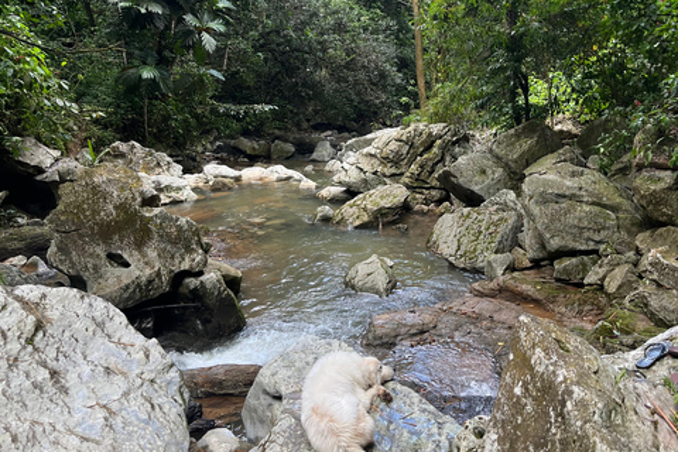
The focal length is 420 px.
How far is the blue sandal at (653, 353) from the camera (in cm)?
228.7
